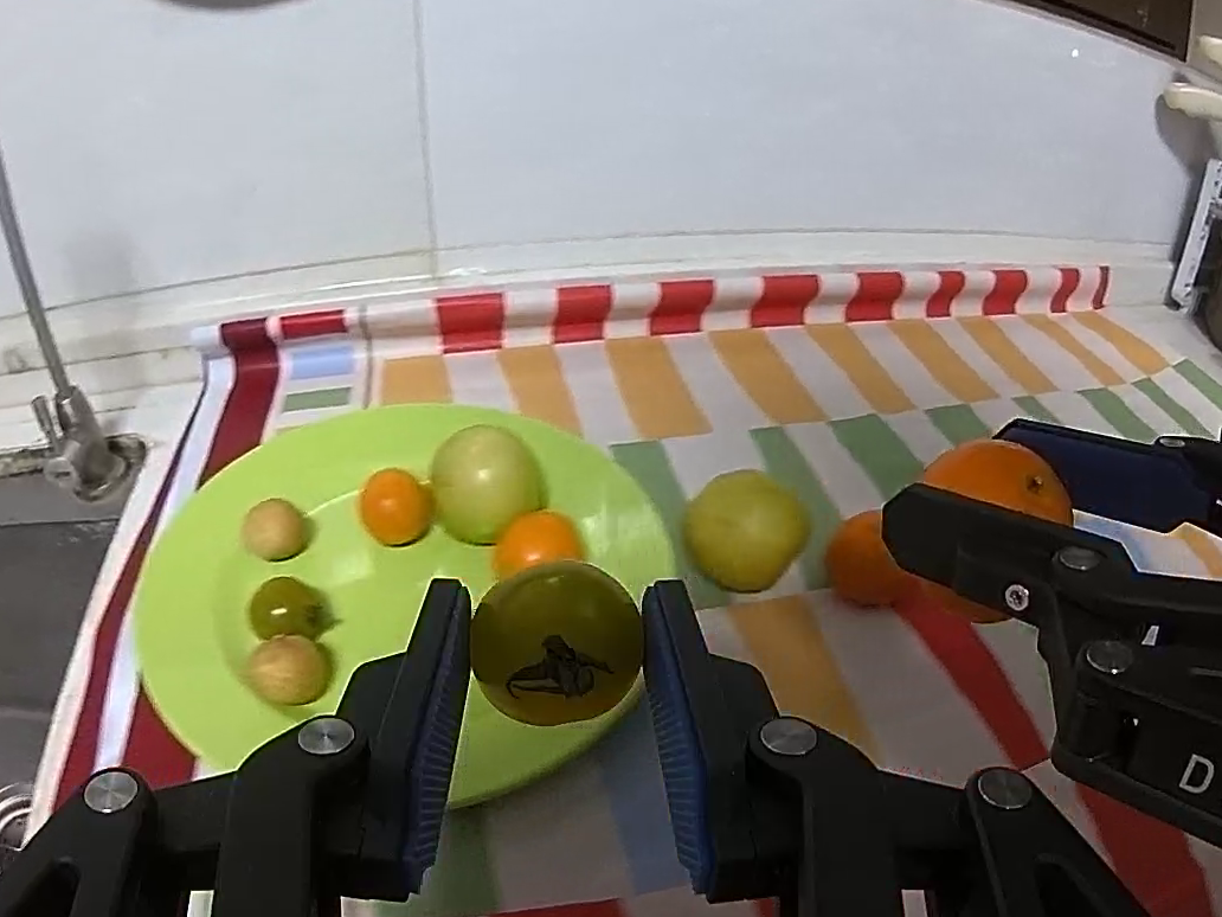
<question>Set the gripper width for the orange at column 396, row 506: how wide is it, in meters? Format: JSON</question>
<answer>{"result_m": 0.033}</answer>
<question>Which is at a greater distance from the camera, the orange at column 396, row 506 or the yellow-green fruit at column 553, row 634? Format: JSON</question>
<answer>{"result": "orange"}</answer>
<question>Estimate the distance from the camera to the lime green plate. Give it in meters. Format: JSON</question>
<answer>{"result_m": 0.277}</answer>
